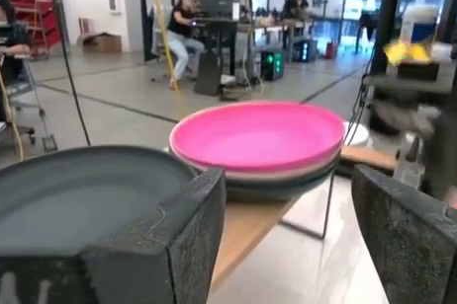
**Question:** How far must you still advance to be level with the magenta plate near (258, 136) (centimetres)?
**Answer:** Estimated 28.7 cm.

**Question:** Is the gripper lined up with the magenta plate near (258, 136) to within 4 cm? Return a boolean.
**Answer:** false

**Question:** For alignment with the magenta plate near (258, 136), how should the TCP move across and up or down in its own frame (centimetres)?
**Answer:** Go 1.5 cm to the left and 9.4 cm down.

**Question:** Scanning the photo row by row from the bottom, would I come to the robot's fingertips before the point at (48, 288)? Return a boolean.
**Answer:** False.

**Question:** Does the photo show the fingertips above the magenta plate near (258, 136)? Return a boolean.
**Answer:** False.

